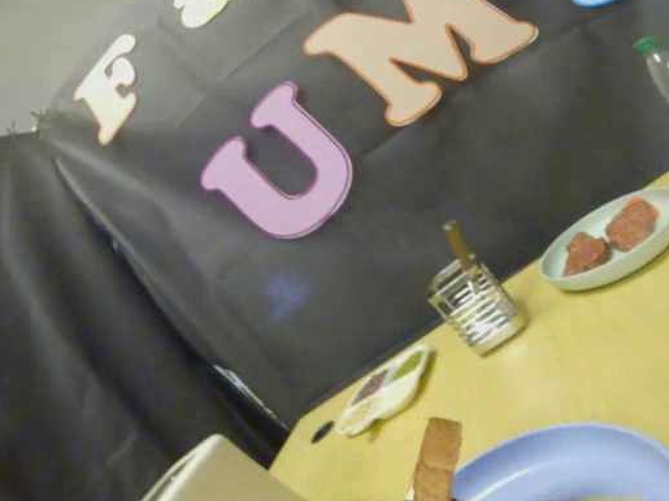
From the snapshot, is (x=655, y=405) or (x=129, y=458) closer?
(x=655, y=405)

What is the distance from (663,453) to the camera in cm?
12.8

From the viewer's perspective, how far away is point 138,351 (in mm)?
857

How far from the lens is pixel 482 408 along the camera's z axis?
35.7 cm

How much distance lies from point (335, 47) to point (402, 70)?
15.9 cm

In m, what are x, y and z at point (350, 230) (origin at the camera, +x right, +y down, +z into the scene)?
(0.031, -0.048, 0.883)

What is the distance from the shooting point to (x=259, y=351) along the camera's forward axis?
0.970 metres

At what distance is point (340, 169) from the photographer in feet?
2.843

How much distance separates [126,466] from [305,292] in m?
0.561

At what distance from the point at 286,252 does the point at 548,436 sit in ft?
2.555

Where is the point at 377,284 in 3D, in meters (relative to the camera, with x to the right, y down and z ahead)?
(0.088, 0.081, 0.880)

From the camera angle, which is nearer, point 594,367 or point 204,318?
point 594,367

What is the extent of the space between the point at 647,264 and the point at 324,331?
696 mm

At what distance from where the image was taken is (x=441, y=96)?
0.764 m

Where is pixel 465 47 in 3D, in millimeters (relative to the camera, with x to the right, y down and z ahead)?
(218, -474, 726)

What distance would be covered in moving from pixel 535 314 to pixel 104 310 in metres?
0.877

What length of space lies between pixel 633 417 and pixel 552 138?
0.659m

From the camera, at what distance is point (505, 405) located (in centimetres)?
33.3

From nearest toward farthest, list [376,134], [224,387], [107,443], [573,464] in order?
[573,464] → [107,443] → [376,134] → [224,387]

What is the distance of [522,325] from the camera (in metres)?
0.452

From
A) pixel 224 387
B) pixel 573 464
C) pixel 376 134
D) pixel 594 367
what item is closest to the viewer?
pixel 573 464

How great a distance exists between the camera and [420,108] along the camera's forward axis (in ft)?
2.569
